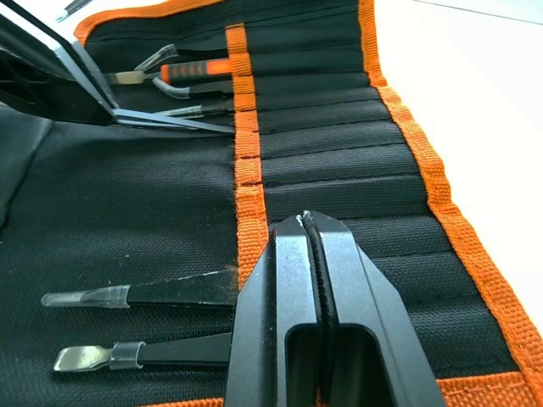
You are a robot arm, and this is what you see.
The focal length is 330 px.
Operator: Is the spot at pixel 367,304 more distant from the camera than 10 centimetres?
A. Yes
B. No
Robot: B.
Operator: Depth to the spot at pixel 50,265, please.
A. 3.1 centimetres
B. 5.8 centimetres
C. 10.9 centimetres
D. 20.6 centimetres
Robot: C.
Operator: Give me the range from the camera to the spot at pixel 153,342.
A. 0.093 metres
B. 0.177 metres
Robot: A.
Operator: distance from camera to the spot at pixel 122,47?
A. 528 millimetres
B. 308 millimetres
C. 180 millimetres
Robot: C.
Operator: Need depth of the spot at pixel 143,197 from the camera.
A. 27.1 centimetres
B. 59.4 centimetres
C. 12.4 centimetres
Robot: C.
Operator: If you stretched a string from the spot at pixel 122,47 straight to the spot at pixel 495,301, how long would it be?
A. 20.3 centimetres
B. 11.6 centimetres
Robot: A.
